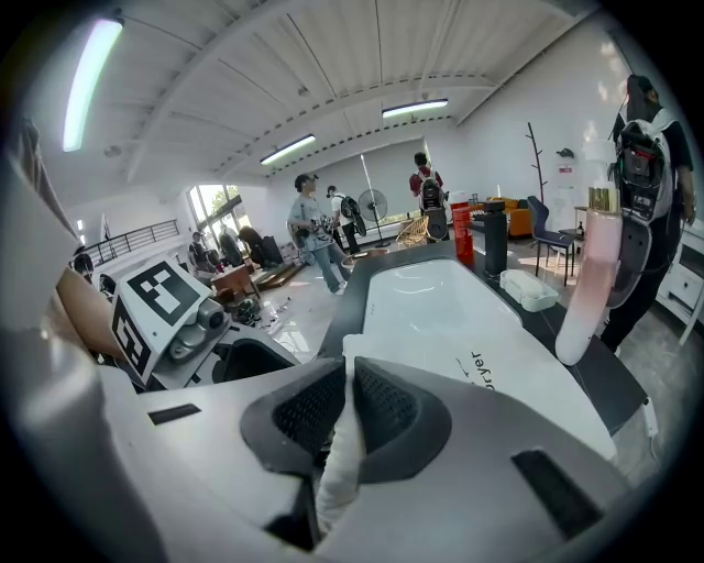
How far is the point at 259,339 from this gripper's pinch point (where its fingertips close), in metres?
0.121

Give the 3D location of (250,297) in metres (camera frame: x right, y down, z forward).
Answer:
(-2.218, 0.413, 3.352)

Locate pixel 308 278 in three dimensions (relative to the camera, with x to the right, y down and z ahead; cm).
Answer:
(-95.3, -0.2, 371.5)

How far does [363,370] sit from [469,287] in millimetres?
409

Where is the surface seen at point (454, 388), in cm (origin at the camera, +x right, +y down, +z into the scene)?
(4.9, 5.2, 6.2)

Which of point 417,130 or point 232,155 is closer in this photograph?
point 232,155

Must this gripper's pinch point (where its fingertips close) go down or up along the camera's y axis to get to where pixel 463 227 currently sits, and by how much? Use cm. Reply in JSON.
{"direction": "up", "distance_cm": 22.2}

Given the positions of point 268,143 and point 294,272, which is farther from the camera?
point 294,272

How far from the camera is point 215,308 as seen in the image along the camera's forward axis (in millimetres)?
130

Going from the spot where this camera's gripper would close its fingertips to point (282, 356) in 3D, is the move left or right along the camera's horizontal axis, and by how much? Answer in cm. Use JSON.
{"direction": "left", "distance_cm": 7.3}

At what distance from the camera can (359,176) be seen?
4.100 meters

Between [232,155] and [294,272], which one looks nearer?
[232,155]

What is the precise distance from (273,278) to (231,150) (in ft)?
9.992

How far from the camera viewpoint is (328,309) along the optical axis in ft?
7.104

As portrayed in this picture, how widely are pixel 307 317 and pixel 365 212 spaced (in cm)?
307.0

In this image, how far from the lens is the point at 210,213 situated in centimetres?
420.1

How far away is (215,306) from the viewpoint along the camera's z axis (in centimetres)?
13.2

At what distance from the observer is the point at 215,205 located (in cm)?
418.0

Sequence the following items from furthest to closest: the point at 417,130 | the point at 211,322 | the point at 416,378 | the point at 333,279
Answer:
1. the point at 417,130
2. the point at 333,279
3. the point at 211,322
4. the point at 416,378

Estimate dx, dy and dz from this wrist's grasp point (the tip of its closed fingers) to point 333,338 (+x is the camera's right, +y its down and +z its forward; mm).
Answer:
(-29, 74, 238)

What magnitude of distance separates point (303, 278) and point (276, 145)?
9.970ft

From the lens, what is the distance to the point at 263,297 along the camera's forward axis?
3.401 m

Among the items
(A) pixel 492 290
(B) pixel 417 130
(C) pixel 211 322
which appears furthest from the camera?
(B) pixel 417 130

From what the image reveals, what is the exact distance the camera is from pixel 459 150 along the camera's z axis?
3197 mm

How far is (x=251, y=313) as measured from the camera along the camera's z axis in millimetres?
2645

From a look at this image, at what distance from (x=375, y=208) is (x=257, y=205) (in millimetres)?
3664

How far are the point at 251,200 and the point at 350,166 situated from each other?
3.267 meters
